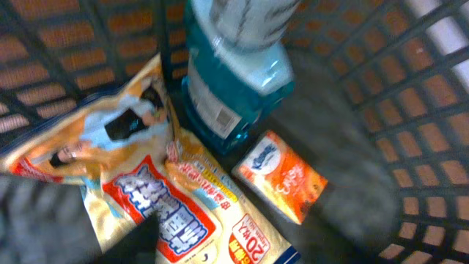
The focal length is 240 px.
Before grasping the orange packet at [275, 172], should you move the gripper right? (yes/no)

Yes

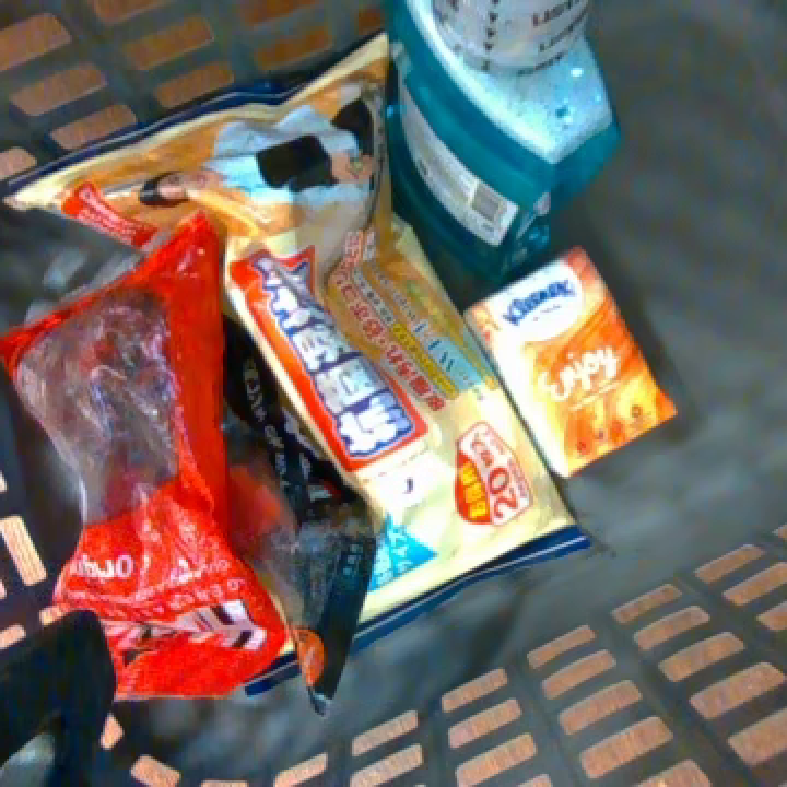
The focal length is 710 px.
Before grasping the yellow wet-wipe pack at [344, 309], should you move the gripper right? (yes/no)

No

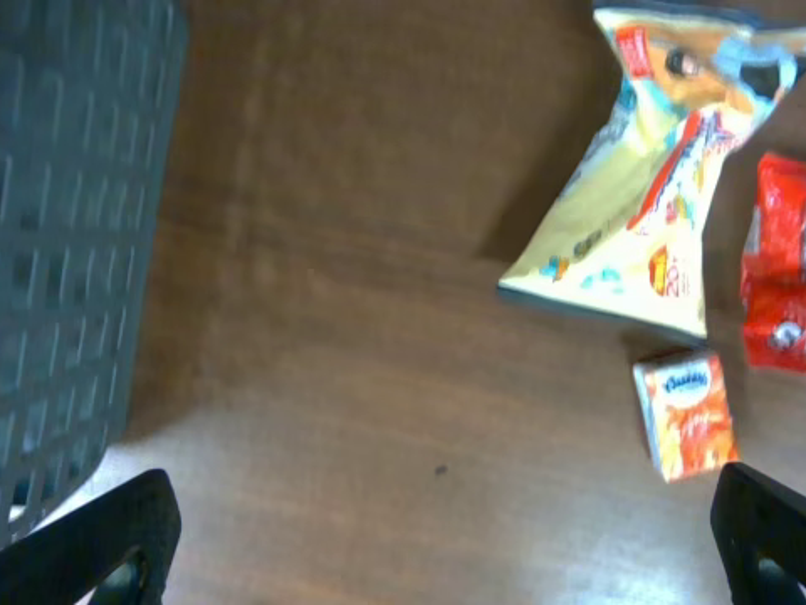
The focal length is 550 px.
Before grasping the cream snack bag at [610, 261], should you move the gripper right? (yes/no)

Yes

